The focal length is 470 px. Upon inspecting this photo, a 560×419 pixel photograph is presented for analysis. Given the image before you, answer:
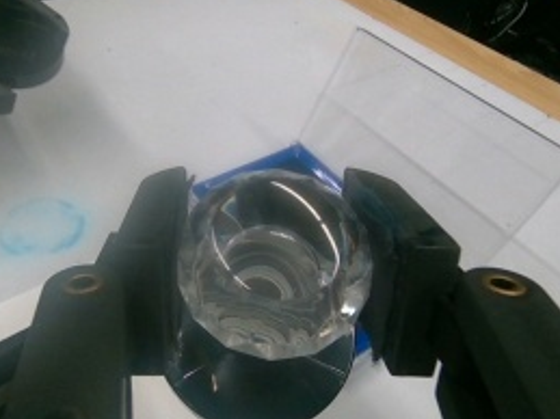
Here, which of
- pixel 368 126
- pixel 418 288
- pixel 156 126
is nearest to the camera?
pixel 418 288

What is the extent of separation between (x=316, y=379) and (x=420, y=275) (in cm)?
3.1

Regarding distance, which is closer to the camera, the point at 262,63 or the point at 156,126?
the point at 156,126

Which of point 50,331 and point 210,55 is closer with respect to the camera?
point 50,331

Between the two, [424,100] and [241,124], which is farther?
[241,124]

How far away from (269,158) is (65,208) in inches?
5.17

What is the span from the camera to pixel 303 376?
93 millimetres

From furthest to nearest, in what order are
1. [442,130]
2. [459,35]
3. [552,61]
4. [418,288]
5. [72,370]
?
1. [552,61]
2. [459,35]
3. [442,130]
4. [418,288]
5. [72,370]

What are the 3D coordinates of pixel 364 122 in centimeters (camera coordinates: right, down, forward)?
(5.1, -5.4, 29.4)

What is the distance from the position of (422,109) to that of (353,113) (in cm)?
4.4

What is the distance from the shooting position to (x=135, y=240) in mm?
76

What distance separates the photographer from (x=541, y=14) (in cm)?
188.9

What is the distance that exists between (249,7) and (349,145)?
26.2cm

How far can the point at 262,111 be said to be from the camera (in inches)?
14.50

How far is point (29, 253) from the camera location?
249 millimetres

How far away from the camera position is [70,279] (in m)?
0.069

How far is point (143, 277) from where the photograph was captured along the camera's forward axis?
7.5 cm

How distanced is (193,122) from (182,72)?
7.0 cm

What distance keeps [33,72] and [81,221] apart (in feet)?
0.293

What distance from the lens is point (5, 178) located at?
0.931ft

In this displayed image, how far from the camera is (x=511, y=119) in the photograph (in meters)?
0.236

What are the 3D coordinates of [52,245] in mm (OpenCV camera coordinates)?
(-129, 20, 255)

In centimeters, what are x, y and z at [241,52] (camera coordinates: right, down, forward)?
(-3.6, -14.4, 42.4)
